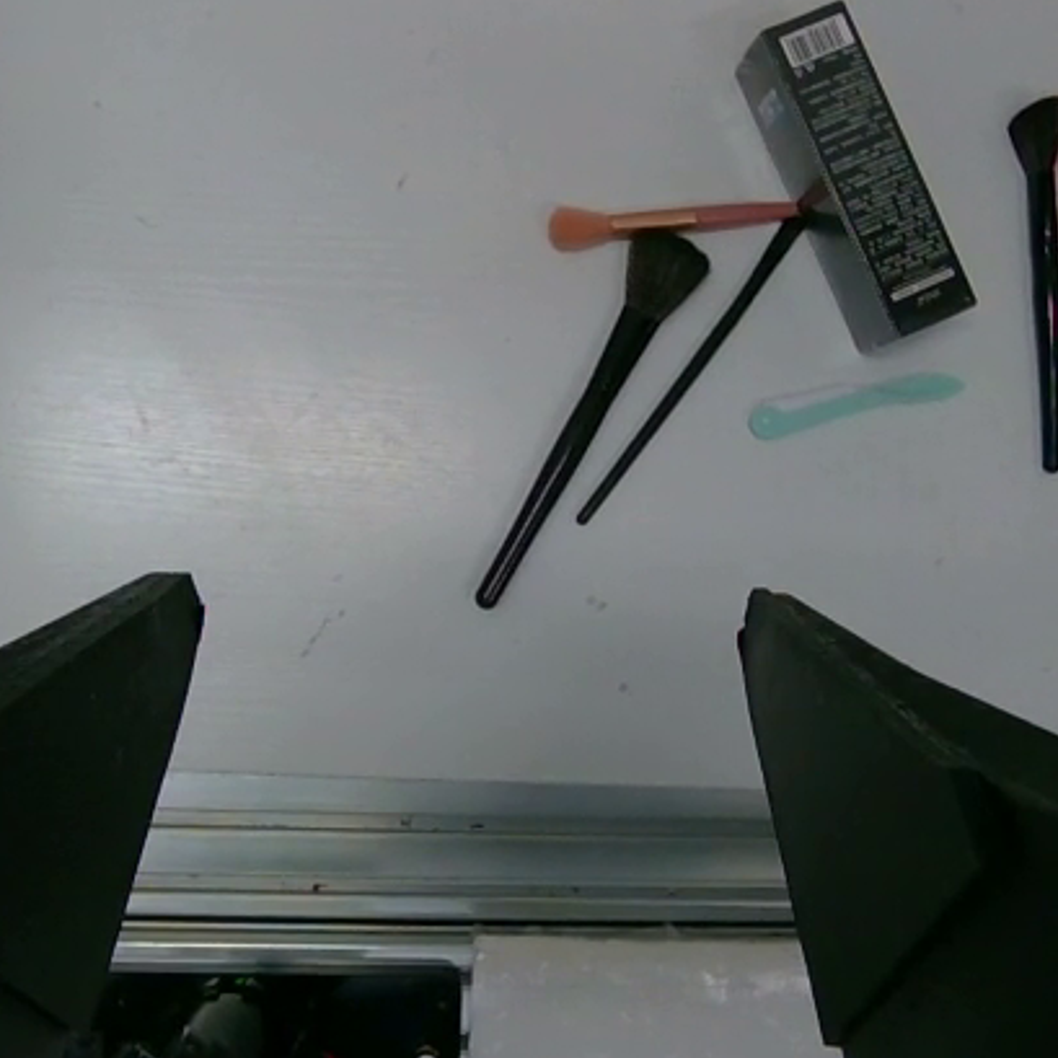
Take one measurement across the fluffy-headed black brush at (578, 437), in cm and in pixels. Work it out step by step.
Actual size: about 18.8 cm
Endpoints: (494, 606), (679, 236)
Size in pixels = sqrt((679 - 494)^2 + (606 - 236)^2) = 414 px
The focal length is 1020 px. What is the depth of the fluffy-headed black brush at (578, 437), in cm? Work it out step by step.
Depth = focal length * actual size / size in pixels = 1020 * 18.8 / 414 = 46.3 cm
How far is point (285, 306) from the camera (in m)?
0.46
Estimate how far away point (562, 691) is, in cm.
46.5
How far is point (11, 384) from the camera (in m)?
0.45
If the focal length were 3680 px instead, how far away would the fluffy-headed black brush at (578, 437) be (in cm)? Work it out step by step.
Depth = focal length * actual size / size in pixels = 3680 * 18.8 / 414 = 167.1 cm
